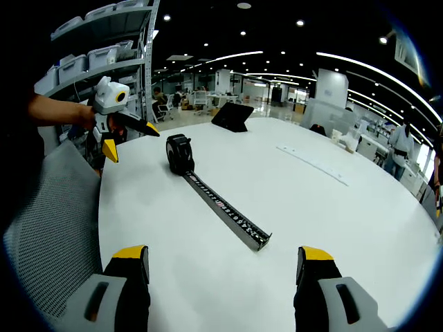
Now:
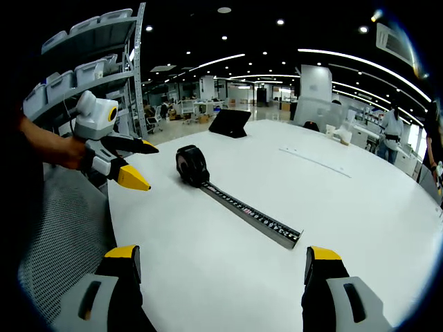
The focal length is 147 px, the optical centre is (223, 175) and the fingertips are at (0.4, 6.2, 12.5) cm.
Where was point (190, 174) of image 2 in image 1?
[175, 162]
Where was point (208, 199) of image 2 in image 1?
[187, 188]
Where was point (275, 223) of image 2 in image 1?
[244, 220]
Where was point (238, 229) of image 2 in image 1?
[209, 222]
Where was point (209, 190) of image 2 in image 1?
[190, 179]
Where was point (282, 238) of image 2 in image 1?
[248, 238]
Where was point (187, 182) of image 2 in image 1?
[173, 170]
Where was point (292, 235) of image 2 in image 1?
[259, 237]
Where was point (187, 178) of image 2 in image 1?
[173, 165]
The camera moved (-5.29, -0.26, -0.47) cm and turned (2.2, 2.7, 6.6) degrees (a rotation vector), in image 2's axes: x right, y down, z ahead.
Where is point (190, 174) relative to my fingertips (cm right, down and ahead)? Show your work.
In image 1: (175, 162)
Lens distortion: small
Without the rotation = (175, 162) rotated by (-2.2, -2.7, -6.6) degrees = (166, 174)
Shift in x = 166 - 190 = -24 px
Pixels from centre = 166 - 223 = -57 px
Depth = (focal length · move right - pixels from centre · move ahead) / shift = (147 · (-5.29) - (-57) · (-0.47)) / (-24) = (-777.63 - 26.79) / (-24) = -804.42 / (-24) = 33.5 cm
Right of the camera ≈ -7.9 cm
Down from the camera ≈ -0.3 cm
Offset = (right, down, depth) - fingertips = (-7.9, -0.3, 33.5) - (0.4, 6.2, 12.5) = (-8.3, -6.5, 21.0) cm
If I closed now, would that point be between the fingertips? no
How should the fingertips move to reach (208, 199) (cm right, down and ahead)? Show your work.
In image 1: (187, 188)
Lens distortion: small
Without the rotation = (187, 188) rotated by (-2.2, -2.7, -6.6) degrees = (181, 198)
Shift in x = 181 - 208 = -27 px
Pixels from centre = 181 - 223 = -42 px
Depth = (focal length · move right - pixels from centre · move ahead) / shift = (147 · (-5.29) - (-42) · (-0.47)) / (-27) = (-777.63 - 19.74) / (-27) = -797.37 / (-27) = 29.5 cm
Right of the camera ≈ -3.2 cm
Down from the camera ≈ 4.8 cm
Offset = (right, down, depth) - fingertips = (-3.2, 4.8, 29.5) - (0.4, 6.2, 12.5) = (-3.6, -1.4, 17.0) cm
If I closed now, would that point be between the fingertips? no
